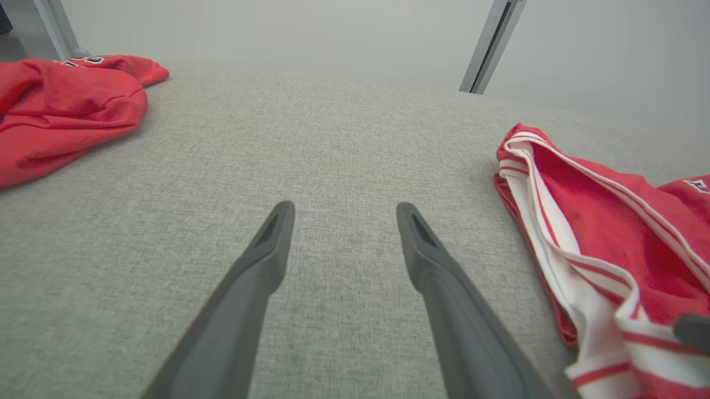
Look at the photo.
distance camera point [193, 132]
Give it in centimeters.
About 22.2 cm.

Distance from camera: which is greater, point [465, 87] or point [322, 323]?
Point [465, 87].

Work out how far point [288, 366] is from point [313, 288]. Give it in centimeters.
About 3.6 cm.

